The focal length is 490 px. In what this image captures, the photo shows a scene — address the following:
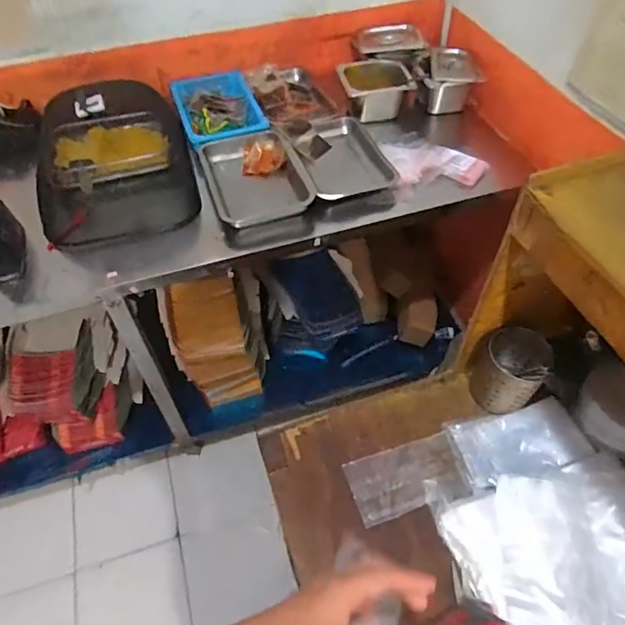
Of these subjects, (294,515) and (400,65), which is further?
(400,65)

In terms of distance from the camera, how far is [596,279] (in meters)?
0.480

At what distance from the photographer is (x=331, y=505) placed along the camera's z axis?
28.76 inches

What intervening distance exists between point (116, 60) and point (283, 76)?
44.4cm

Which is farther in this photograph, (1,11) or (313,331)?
(313,331)

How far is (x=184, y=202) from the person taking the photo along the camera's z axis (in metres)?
1.166

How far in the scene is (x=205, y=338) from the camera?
4.405 ft

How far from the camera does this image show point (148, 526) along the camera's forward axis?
1628 mm

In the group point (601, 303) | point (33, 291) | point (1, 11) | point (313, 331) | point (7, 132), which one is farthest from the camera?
point (313, 331)

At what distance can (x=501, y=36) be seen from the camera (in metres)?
1.197

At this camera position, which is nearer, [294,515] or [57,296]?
[294,515]

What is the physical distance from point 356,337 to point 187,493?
0.740 meters

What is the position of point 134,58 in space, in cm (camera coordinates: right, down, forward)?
(-46.8, -66.7, 127.4)

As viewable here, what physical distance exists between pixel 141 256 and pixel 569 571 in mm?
1015

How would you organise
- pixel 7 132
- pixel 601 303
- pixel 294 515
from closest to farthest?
pixel 601 303
pixel 294 515
pixel 7 132

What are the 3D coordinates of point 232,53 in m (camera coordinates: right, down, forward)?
(-0.222, -0.719, 1.345)

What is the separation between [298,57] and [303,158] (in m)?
0.453

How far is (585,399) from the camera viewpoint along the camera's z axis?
0.758m

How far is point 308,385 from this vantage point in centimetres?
168.6

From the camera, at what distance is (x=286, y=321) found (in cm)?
165.3

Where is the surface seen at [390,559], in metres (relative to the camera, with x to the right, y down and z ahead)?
(0.113, 0.357, 0.702)

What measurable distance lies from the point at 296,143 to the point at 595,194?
0.814 m

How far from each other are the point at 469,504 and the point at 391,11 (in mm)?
1325
